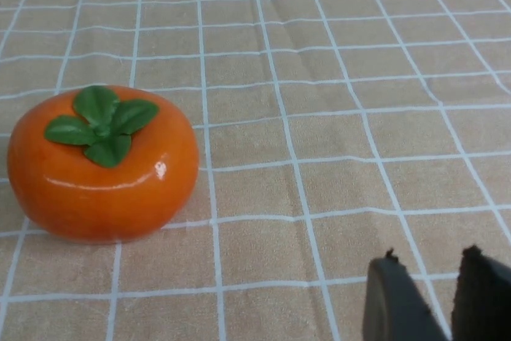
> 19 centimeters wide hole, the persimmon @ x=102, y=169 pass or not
yep
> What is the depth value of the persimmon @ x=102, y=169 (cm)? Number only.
24.3
